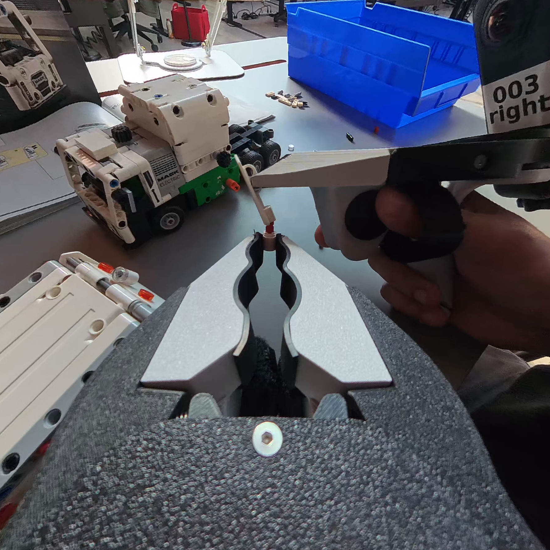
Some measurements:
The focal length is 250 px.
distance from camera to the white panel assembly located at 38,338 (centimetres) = 11
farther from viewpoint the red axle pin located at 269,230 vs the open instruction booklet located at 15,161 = open instruction booklet
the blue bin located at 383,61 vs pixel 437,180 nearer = pixel 437,180
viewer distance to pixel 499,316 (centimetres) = 16
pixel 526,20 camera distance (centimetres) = 12
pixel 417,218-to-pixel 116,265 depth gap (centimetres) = 9
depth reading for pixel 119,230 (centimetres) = 19
